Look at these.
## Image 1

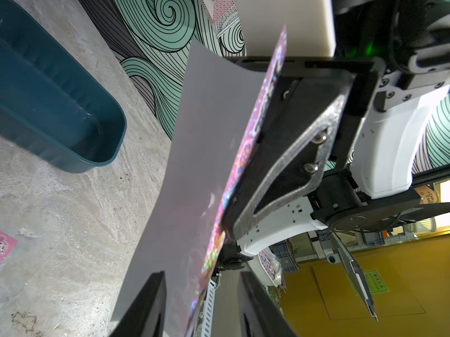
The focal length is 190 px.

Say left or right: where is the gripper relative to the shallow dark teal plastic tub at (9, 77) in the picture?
Right.
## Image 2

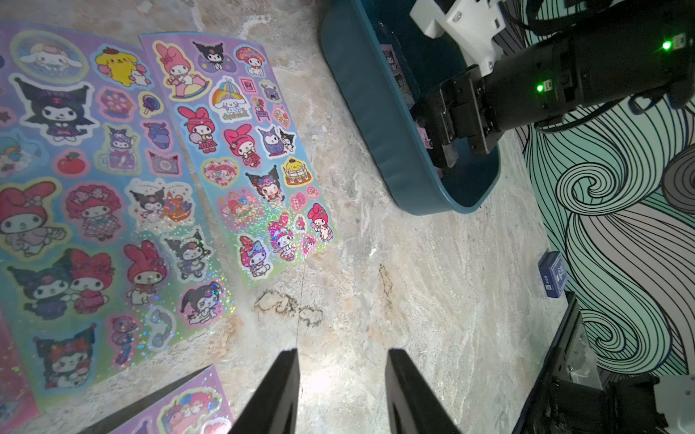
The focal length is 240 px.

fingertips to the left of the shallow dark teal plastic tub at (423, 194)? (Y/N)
Y.
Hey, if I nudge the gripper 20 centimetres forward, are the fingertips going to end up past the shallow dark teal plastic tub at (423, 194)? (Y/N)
Y.
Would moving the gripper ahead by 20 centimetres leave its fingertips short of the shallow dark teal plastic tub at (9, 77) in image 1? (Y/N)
Y.
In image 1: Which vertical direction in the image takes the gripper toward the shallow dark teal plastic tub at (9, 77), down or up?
Up.
